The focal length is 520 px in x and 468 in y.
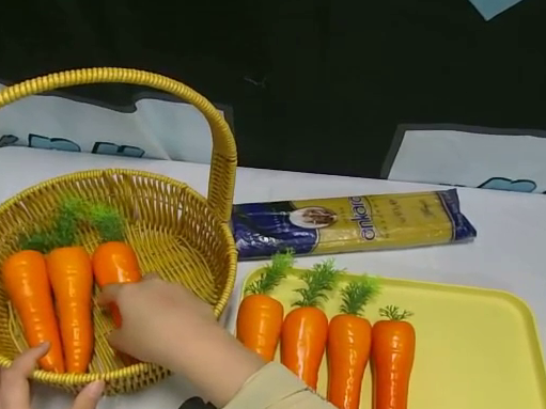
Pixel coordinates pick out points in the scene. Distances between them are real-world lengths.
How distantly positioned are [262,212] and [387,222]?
143mm

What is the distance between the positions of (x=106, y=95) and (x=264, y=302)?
30.1 centimetres

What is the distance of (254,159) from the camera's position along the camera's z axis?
0.655 metres

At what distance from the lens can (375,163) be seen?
65.3 cm

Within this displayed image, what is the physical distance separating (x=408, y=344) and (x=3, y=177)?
1.689 ft

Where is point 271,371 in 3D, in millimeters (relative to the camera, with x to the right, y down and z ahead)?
(-1, 131, 357)

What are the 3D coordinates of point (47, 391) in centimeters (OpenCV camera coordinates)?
(-20.8, 19.3, 46.0)

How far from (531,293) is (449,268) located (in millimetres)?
91

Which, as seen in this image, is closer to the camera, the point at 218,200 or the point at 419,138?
the point at 218,200

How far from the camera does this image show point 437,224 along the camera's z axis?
23.44 inches

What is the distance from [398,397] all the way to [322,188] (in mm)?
311

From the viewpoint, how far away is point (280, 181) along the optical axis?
66.7 centimetres

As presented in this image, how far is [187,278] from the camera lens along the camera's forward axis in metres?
0.548

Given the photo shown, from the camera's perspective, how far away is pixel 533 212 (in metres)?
0.660

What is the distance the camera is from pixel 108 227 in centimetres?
55.4

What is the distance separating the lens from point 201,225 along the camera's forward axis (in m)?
0.562

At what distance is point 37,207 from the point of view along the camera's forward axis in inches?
21.12

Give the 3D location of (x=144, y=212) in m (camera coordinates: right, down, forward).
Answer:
(-0.145, 0.011, 0.584)

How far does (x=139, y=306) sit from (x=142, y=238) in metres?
0.188
